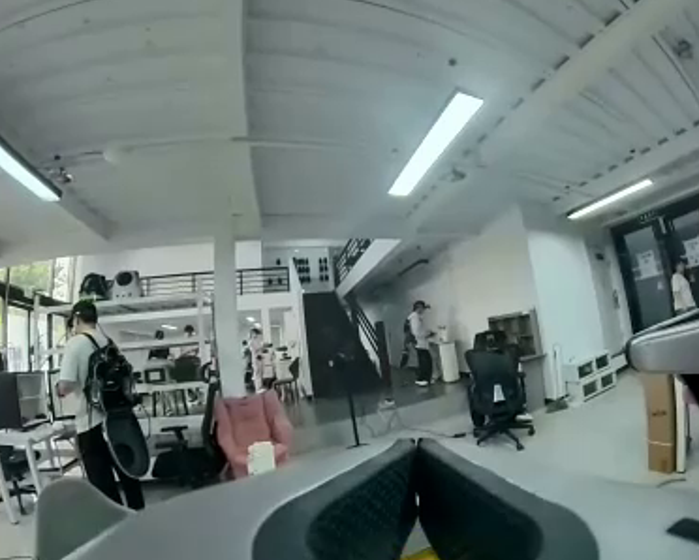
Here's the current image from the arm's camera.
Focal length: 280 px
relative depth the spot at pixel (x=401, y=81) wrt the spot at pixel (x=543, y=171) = -3.4 feet
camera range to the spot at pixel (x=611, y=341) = 10.8 feet
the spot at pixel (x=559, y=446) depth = 6.2 feet
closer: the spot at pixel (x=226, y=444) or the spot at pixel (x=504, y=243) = The spot at pixel (x=226, y=444)
